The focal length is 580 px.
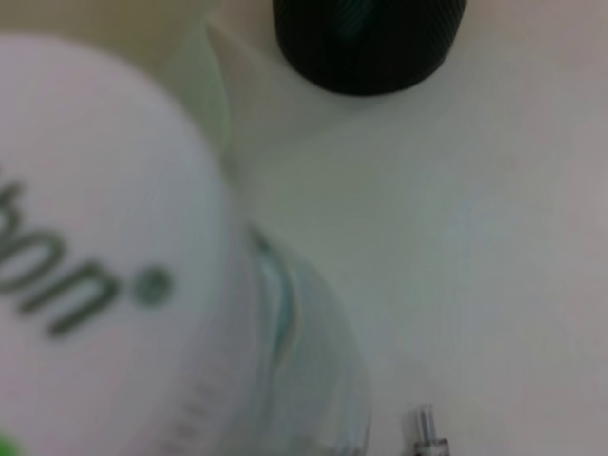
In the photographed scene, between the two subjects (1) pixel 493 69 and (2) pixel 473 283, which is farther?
(1) pixel 493 69

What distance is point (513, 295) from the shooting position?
21.0cm

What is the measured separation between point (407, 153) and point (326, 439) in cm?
11.3

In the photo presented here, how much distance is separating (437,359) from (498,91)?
0.114 m

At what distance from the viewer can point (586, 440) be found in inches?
7.58

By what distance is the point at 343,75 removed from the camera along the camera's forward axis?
23.5 centimetres

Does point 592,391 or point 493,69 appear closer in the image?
point 592,391

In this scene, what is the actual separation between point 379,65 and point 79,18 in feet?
0.428

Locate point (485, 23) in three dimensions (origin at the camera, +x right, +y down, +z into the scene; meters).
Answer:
(0.081, -0.090, 0.252)

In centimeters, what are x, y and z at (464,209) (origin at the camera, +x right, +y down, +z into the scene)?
(6.4, -0.8, 22.2)

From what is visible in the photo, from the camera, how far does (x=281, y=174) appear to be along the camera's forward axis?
0.751 ft

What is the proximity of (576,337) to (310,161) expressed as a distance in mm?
116

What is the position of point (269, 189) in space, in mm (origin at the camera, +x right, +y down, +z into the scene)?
(-11, -16, 227)

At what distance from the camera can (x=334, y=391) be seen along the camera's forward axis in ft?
0.643

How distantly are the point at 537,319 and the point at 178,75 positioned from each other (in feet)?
0.558

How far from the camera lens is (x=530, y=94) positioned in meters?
0.239

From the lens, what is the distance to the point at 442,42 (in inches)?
9.13

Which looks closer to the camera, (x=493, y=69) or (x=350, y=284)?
(x=350, y=284)

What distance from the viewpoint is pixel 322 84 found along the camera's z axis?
0.793 feet

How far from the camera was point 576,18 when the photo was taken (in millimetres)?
252

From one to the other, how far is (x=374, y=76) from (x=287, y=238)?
75mm
